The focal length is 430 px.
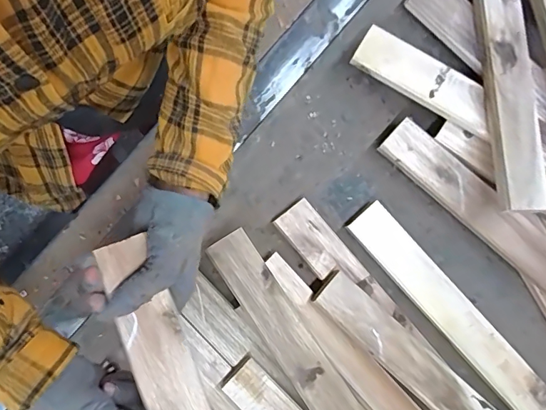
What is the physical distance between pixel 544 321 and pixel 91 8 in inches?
24.60

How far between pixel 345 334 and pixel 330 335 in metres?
0.020

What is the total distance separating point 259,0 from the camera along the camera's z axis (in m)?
0.343

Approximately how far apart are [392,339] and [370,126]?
269mm

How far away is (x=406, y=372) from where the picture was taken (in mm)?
527

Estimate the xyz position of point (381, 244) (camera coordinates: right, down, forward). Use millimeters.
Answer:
(129, 52, 564)

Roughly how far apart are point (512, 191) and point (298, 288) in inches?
10.02

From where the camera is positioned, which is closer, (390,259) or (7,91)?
(7,91)

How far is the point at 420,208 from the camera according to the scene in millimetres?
589

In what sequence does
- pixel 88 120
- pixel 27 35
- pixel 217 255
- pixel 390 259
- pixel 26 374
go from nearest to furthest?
pixel 27 35, pixel 26 374, pixel 88 120, pixel 217 255, pixel 390 259

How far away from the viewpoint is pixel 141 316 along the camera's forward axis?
0.336 meters

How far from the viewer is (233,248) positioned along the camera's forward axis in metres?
0.493

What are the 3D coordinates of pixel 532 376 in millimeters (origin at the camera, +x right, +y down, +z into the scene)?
(312, 214, 575)

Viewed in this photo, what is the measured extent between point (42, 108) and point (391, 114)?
0.464 meters

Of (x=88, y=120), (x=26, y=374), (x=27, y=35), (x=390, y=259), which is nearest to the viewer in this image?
(x=27, y=35)

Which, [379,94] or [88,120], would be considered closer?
[88,120]

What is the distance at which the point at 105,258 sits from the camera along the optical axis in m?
0.340

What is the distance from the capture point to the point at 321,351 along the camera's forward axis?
49.7 centimetres

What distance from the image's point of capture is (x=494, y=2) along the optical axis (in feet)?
1.918

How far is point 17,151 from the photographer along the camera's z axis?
15.25 inches

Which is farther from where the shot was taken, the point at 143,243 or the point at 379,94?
the point at 379,94

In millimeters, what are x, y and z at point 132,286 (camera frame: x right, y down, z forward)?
(-111, 64, 323)

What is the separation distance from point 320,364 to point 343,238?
0.160 m
